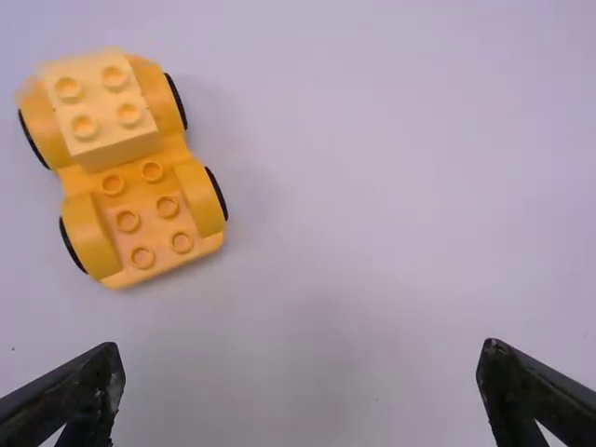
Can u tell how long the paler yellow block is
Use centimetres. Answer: 8.9 cm
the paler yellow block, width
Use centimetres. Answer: 5.3 cm
